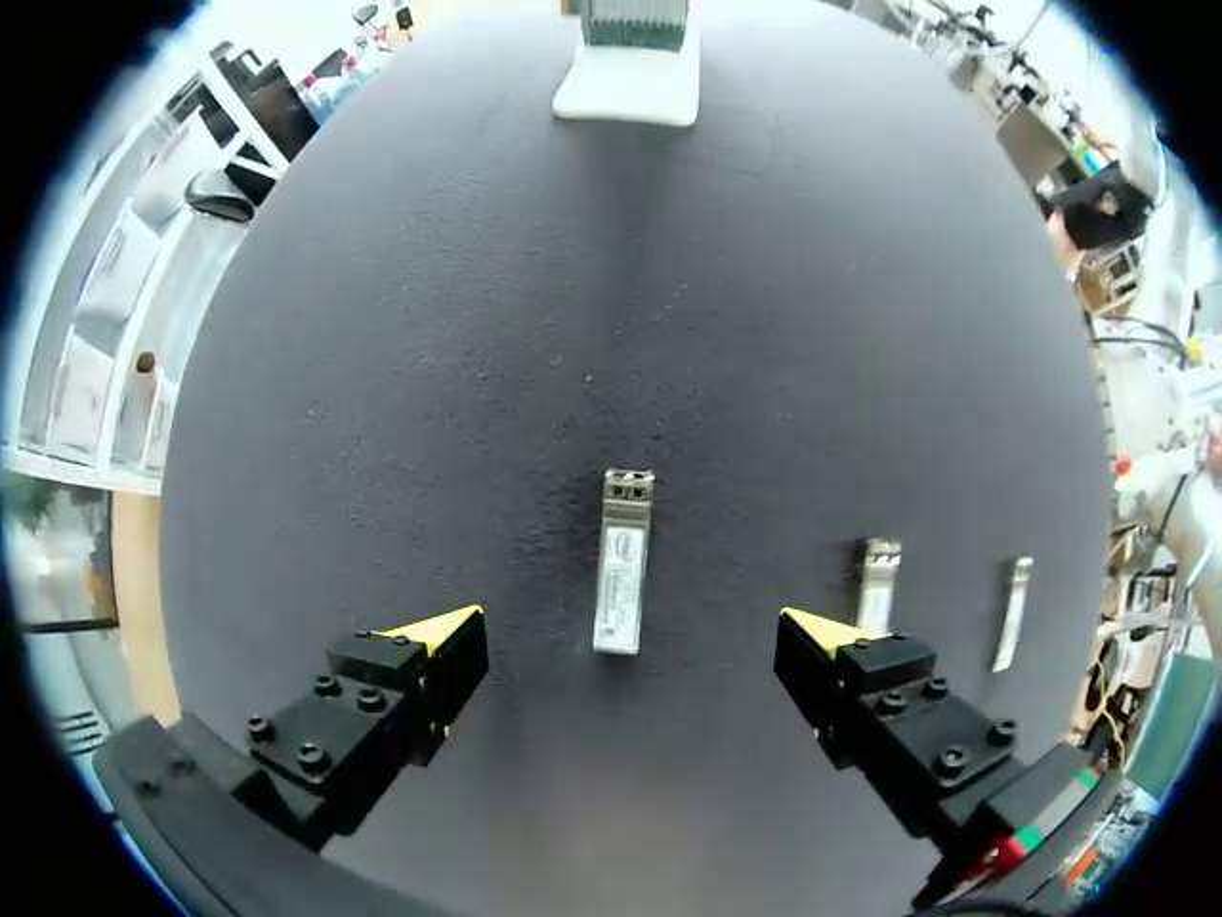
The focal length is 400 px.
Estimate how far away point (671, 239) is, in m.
0.14
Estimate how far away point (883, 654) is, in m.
0.07
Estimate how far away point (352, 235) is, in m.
0.14
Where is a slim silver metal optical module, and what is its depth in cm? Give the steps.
Position in the image: (625, 488)
Edge pixels: (616, 652), (629, 471)
Size in the image = √((629 - 616)² + (652 - 471)²) = 181 px
True size ≈ 5.8 cm
Depth = focal length × true size / size in the image = 400 × 5.8 / 181 = 12.8 cm
